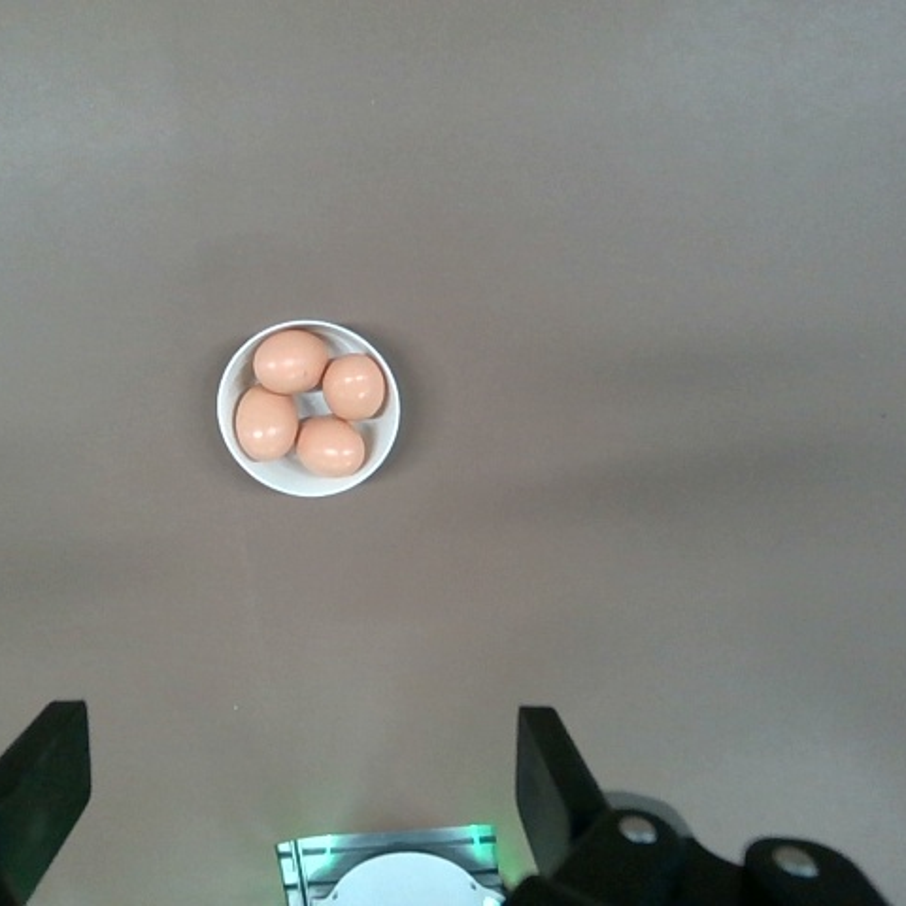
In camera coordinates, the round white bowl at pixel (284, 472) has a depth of 50 cm.
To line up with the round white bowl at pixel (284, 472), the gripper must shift left.
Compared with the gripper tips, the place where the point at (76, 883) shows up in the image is lower.
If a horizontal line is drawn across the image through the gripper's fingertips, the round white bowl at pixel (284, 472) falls above it.
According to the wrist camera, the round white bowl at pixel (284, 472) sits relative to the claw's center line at 1 cm up.
